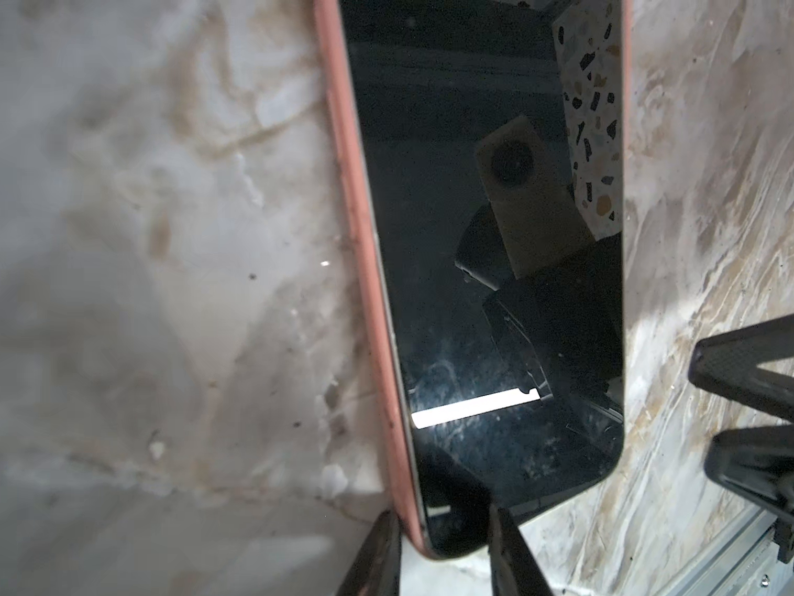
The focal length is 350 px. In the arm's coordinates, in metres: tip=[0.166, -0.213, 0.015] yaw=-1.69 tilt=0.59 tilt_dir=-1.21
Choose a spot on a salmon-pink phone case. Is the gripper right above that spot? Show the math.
Salmon-pink phone case: at (405, 492)
Going straight down, the gripper lands at: (442, 534)
Error right in the image ≈ -0.011 m
Error up in the image ≈ 0.015 m
Image right, in the arm's axes = (cos(yaw), sin(yaw)) = (cos(-1.69), sin(-1.69)) = (-0.119, -0.993)
Image up, in the arm's axes = (-sin(yaw), cos(yaw)) = (0.993, -0.119)
Move = error right · image right + error up · image up = -0.011 · (-0.119, -0.993) + 0.015 · (0.993, -0.119) = (0.016, 0.009) m
Goal = tip + move = (0.166, -0.213) + (0.016, 0.009) = (0.182, -0.204) m
Length of the move = √(0.016² + 0.009²) = 0.018 m
Lined up (within 0.02 m)? 0.018 < 0.02, so yes
